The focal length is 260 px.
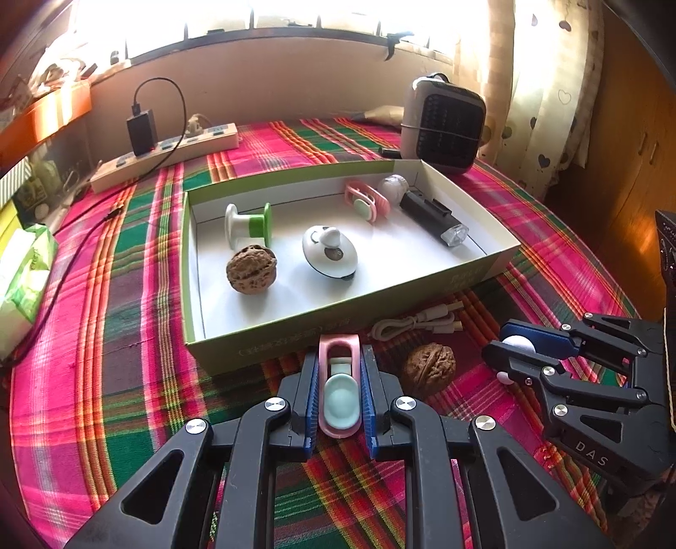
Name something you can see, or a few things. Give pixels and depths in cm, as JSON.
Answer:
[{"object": "pink clip", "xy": [339, 382], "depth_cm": 10.3}, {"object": "box", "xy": [271, 344], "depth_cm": 12.3}]

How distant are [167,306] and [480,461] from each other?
0.18m

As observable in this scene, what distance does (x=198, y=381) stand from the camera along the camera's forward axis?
0.12 m

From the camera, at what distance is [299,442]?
6.3cm

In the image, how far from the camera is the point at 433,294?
0.16m

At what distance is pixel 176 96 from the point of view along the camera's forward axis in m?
0.34

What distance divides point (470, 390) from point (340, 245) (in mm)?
123

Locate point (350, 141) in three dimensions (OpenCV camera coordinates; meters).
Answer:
(0.020, -0.235, 0.374)

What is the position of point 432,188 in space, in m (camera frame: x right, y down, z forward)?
(0.101, -0.105, 0.251)

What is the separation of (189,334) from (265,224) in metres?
0.09

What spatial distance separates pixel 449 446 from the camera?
0.06 m

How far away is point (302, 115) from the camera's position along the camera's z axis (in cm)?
47.6

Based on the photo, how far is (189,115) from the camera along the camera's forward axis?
0.38 meters

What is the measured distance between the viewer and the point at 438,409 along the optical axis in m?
0.12

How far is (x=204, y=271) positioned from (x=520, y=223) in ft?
1.16

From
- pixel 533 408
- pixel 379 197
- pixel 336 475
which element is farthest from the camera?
pixel 379 197

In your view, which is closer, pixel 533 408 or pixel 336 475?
pixel 336 475

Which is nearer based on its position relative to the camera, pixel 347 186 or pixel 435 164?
pixel 347 186
